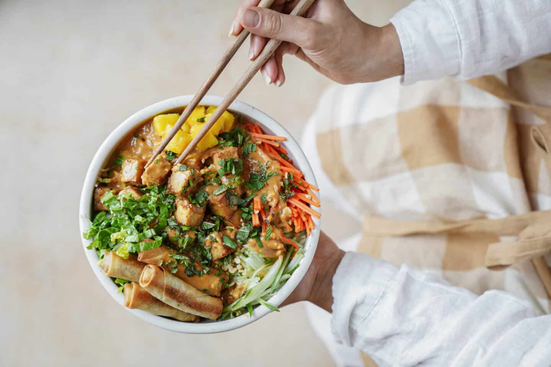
I'd like to know the width of the white ceramic bowl at <107, 153>.
Answer:
203mm.
The fried spring roll at <191, 280> — real length?
Answer:
75mm.
How long does the fried tofu cube at <157, 171> measure from end to end?
Answer:
30mm.
